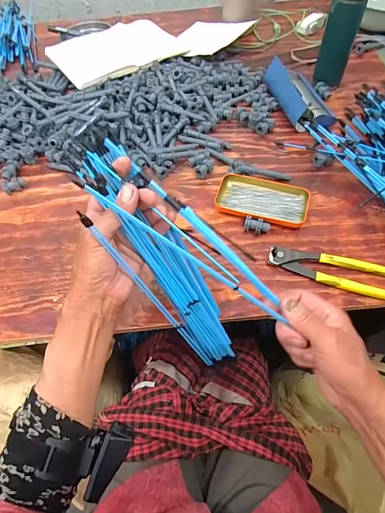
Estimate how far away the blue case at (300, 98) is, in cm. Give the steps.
Edges: (275, 56), (328, 128)
Actual size ≈ 17.5 cm
Apparent size = √((328 − 275)² + (128 − 56)²) = 89 px
Focal length ≈ 330 px
Depth = focal length × actual size ÷ apparent size = 330 × 17.5 ÷ 89 = 64.9 cm
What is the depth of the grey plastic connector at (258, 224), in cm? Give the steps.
Edges: (243, 222), (270, 229)
Actual size ≈ 4.2 cm
Apparent size = √((270 − 243)² + (229 − 222)²) = 28 px
Depth = focal length × actual size ÷ apparent size = 330 × 4.2 ÷ 28 = 49.5 cm
